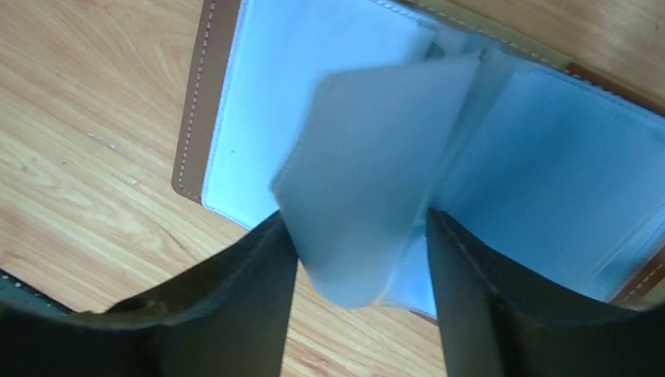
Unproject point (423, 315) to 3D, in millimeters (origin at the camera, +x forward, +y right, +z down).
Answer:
(175, 35, 48)

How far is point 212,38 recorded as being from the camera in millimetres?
147

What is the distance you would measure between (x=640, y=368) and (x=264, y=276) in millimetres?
74

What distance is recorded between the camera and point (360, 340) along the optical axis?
7.62 inches

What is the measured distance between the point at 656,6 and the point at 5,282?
31.6cm

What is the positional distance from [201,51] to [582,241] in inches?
5.19

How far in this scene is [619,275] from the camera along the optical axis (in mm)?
133

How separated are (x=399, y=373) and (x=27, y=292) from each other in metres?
0.204

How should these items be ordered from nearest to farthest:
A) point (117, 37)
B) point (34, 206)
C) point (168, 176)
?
point (117, 37)
point (168, 176)
point (34, 206)

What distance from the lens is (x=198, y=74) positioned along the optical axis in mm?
156

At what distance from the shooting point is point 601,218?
0.122 meters

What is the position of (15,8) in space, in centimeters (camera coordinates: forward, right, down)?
(16.9, -11.4, -6.5)

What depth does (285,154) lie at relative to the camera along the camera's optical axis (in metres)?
0.152

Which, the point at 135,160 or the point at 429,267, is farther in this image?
the point at 135,160

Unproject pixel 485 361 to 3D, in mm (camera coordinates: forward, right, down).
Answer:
(78, 26, 29)

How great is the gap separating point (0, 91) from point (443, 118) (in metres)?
0.182

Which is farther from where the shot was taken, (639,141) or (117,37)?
(117,37)

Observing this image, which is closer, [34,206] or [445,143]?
[445,143]

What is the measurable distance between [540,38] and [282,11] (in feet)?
0.233

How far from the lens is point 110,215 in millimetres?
208

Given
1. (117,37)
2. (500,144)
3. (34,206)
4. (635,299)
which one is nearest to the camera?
(500,144)

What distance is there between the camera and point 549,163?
11.8 centimetres

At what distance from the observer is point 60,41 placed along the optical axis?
17.0cm
